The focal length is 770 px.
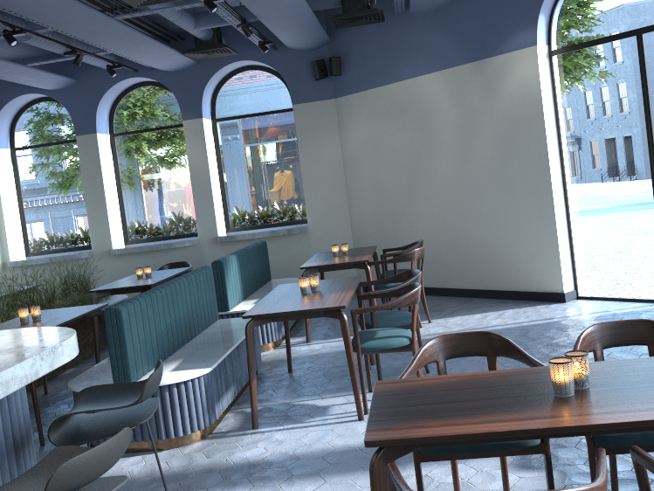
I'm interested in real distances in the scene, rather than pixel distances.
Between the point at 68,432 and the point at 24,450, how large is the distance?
246 mm

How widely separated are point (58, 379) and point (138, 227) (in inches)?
175

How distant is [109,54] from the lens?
1053cm

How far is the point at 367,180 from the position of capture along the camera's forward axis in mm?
10325

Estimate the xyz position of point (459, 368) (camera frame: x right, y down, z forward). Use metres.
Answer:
(1.03, 0.95, 6.08)

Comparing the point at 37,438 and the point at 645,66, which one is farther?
the point at 645,66

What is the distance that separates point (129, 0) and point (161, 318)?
3057 mm

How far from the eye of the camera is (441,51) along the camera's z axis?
353 inches

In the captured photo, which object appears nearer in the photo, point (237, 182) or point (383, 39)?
point (383, 39)

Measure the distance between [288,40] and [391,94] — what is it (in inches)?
58.2

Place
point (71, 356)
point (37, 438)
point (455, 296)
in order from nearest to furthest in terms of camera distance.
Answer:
point (71, 356) → point (37, 438) → point (455, 296)

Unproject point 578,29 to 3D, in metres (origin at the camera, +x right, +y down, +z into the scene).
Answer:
(2.53, -2.18, 7.82)

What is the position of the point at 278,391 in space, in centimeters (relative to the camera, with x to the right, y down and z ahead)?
(-38, 113, 603)

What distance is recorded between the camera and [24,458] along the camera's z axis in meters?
2.94

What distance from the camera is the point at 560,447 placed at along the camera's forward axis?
4214 millimetres

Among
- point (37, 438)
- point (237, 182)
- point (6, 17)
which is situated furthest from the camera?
point (237, 182)

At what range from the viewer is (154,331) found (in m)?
5.34

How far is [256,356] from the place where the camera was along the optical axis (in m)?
6.51

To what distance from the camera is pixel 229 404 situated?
551 centimetres

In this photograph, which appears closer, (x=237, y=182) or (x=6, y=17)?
(x=6, y=17)

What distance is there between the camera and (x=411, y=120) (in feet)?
31.2

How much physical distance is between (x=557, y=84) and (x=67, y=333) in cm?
644

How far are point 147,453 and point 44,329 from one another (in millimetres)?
1960
